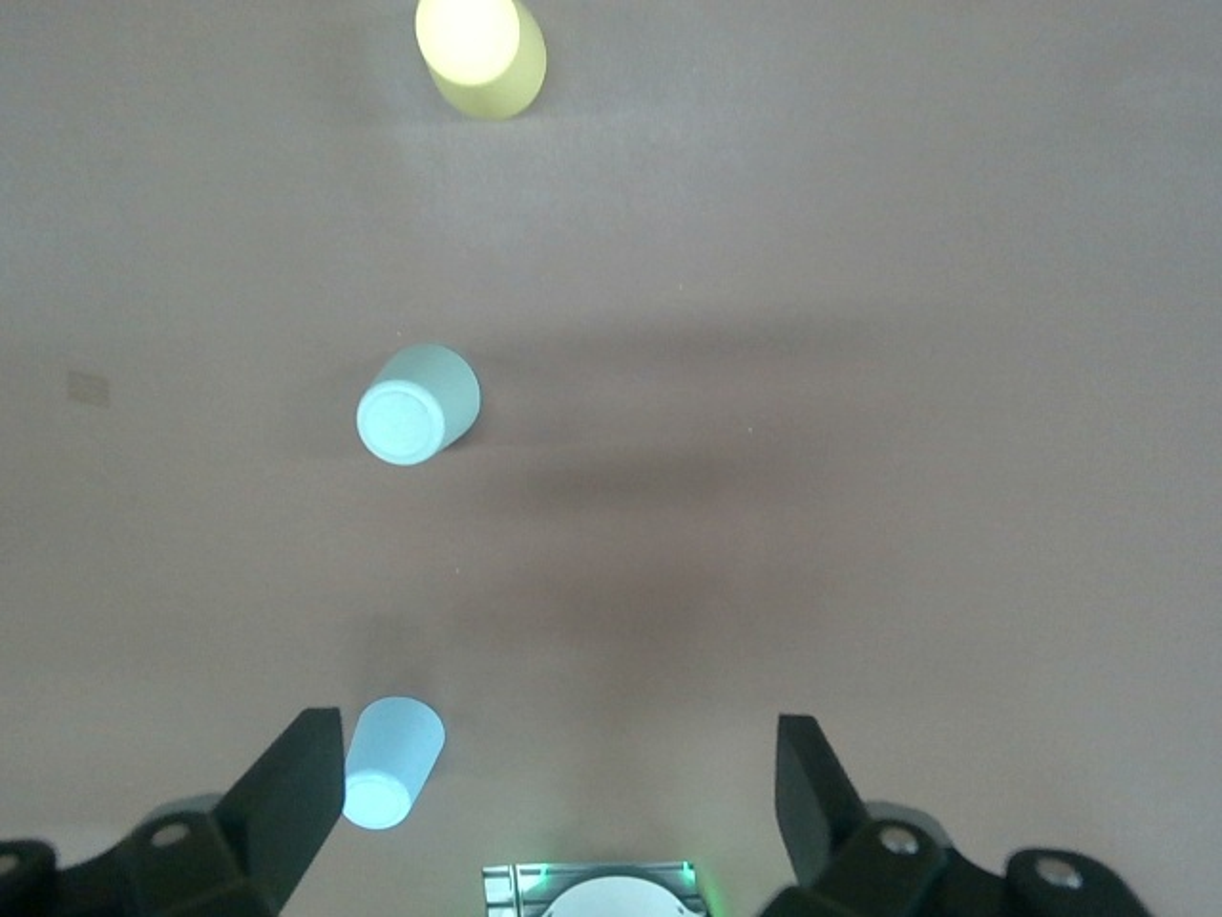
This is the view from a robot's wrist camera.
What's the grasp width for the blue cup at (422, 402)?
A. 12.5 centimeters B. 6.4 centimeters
B
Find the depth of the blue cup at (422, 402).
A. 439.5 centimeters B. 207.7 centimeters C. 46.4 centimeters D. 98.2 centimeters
C
